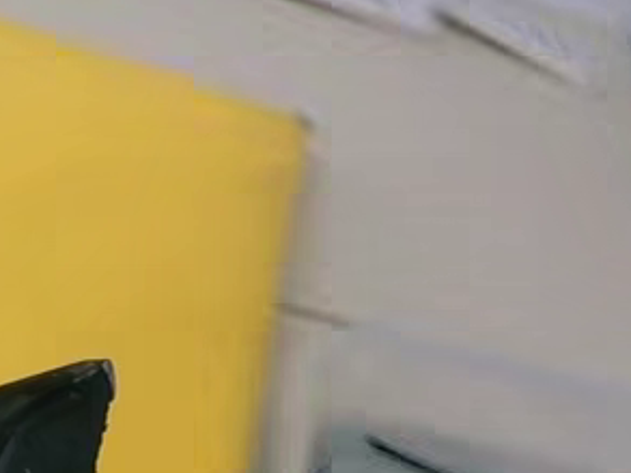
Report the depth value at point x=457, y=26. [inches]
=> 24.8
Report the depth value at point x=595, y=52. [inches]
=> 27.0
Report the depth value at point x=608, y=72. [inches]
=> 27.1
